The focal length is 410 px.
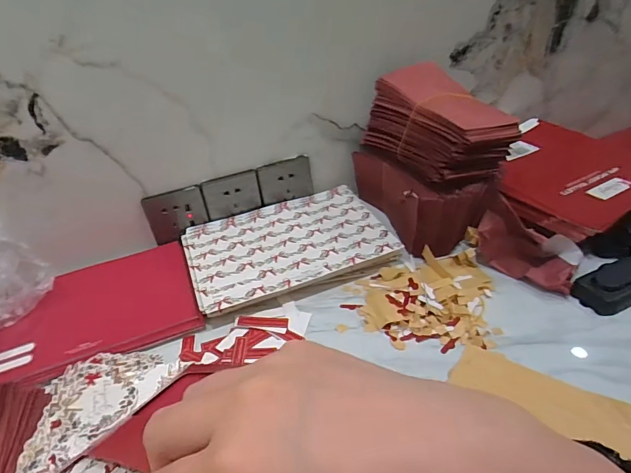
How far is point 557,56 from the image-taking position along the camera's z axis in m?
0.779

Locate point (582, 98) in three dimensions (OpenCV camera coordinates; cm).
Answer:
(51.9, -26.9, 82.1)

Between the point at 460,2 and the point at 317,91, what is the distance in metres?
0.246

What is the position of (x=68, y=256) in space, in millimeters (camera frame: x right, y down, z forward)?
(-338, 27, 548)

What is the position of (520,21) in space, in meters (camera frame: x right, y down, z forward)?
(0.320, -0.338, 0.656)

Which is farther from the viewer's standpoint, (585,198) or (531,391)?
(585,198)

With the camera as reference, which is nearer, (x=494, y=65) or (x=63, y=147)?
(x=63, y=147)

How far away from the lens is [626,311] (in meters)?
0.466

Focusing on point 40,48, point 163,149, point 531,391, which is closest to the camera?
point 531,391

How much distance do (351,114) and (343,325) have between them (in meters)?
0.333

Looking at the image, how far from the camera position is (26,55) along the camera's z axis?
44.9cm

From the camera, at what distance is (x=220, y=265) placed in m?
0.539

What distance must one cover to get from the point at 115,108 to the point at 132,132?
0.116 ft

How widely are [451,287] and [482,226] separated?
0.106 meters

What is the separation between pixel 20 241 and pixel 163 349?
25.3 cm

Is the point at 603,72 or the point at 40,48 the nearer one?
the point at 40,48

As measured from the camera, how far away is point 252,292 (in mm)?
490

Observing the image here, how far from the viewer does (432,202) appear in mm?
508

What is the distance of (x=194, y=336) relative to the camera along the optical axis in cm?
48.2

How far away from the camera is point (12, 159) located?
1.621 feet

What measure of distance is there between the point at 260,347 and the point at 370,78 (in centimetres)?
42.6

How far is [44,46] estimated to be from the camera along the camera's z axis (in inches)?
17.77

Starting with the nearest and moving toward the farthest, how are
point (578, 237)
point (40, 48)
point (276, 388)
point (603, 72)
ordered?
point (276, 388) → point (40, 48) → point (578, 237) → point (603, 72)
